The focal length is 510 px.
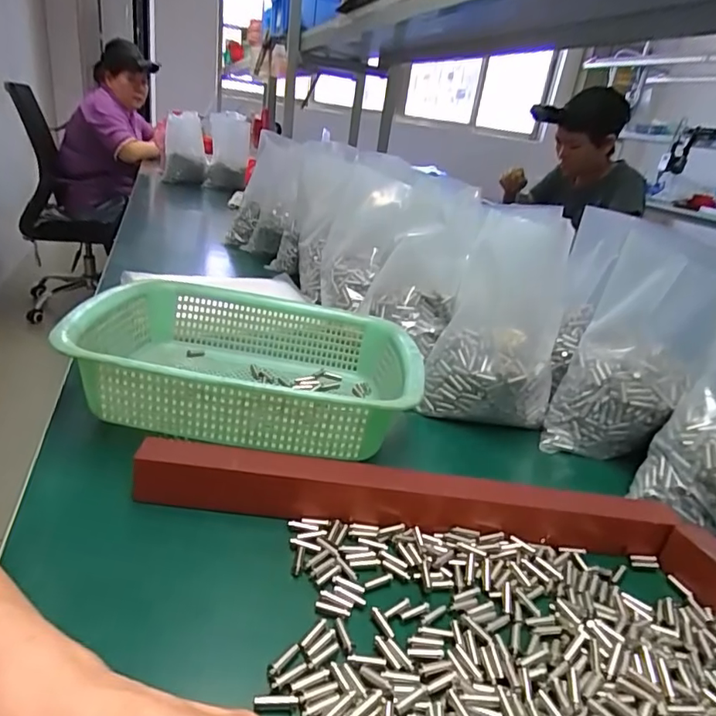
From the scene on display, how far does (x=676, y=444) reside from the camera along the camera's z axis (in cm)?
43.4

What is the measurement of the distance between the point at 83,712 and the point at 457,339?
1.419 feet

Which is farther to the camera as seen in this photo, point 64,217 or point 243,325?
point 64,217

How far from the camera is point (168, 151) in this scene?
66.24 inches

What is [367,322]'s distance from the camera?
0.58m

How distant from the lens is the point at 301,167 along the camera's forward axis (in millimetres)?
985

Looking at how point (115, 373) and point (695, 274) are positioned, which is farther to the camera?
point (695, 274)

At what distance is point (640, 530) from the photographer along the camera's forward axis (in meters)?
0.38

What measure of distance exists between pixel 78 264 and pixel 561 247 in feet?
8.11

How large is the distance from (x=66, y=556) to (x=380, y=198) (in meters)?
0.61

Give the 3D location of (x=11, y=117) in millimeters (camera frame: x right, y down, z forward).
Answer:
(-1311, -910, 1933)

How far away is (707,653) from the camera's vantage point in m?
0.31

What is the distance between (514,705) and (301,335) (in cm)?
40.8

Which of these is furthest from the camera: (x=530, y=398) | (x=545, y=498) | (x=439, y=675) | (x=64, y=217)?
(x=64, y=217)

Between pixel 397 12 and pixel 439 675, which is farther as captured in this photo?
pixel 397 12

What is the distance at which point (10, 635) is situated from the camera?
20.3cm

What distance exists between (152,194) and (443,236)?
139.2cm

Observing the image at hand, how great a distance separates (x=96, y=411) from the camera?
40.4 cm

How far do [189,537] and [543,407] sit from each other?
37.5 cm

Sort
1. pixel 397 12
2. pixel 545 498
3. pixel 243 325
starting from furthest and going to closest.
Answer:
pixel 397 12 > pixel 243 325 > pixel 545 498

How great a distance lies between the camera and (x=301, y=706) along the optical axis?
24.9cm

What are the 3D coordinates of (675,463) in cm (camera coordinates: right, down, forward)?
(26.8, 8.9, 43.0)

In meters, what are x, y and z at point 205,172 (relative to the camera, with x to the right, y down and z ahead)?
(-0.502, -0.609, 1.678)
